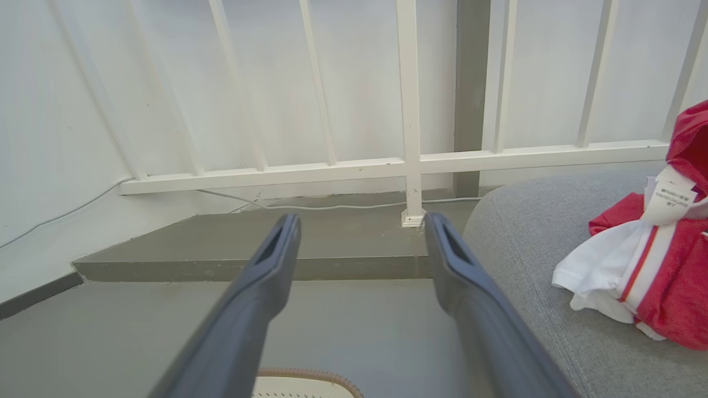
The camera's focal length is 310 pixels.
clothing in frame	Yes
